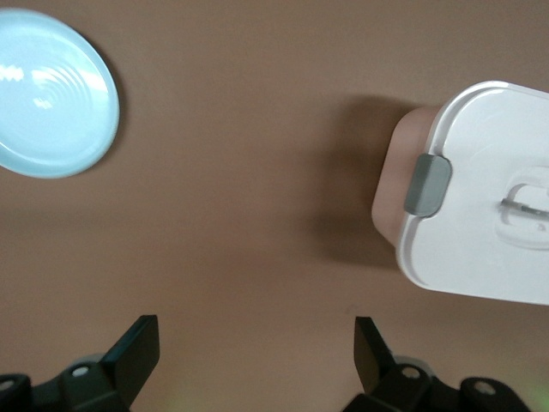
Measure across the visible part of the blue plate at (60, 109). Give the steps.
True size ≈ 18.0 cm
Edge pixels: (59, 21), (59, 177)
Size in pixels = 177 - 21 = 156 px
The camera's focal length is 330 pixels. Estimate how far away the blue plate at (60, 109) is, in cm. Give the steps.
Depth = focal length · true size / size in pixels = 330 · 18.0 / 156 = 38.1 cm
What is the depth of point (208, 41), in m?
0.417
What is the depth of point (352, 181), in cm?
49.8
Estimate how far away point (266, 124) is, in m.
0.457
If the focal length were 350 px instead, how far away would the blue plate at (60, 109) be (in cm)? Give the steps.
Depth = focal length · true size / size in pixels = 350 · 18.0 / 156 = 40.4 cm
